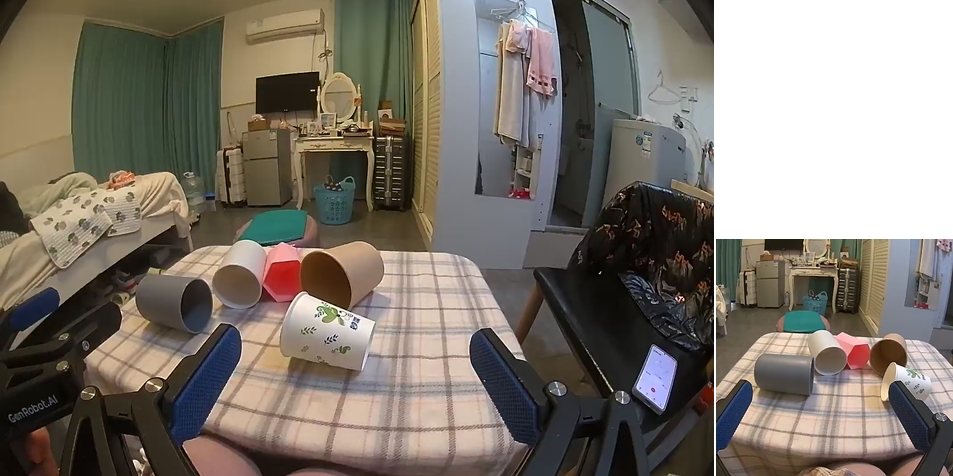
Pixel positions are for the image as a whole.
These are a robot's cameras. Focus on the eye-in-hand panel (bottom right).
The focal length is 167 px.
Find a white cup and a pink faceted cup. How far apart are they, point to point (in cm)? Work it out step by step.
White cup: at (826, 352), depth ≈ 33.5 cm
Pink faceted cup: at (853, 351), depth ≈ 35.4 cm
Gap in the image plane ≈ 5.9 cm
Depth gap = 35.4 − 33.5 = 1.9 cm
Total distance = √(gap in the image plane² + depth gap²) = √(5.9² + 1.9²) = 6.2 cm
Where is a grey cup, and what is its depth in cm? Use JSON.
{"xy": [784, 374], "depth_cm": 26.4}
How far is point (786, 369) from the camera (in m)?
0.266
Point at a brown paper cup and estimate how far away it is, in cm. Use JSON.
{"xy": [890, 353], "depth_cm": 40.5}
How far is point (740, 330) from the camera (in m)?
1.837
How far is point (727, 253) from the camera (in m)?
2.745
